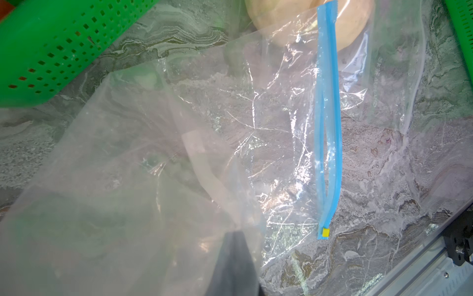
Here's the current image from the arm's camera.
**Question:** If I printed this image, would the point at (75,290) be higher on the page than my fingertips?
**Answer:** No.

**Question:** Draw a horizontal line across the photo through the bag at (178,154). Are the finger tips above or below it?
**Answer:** Below.

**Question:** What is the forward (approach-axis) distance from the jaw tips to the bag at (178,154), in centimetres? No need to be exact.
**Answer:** 10 cm.

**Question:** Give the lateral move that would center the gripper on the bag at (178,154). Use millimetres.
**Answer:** Left by 63 mm.

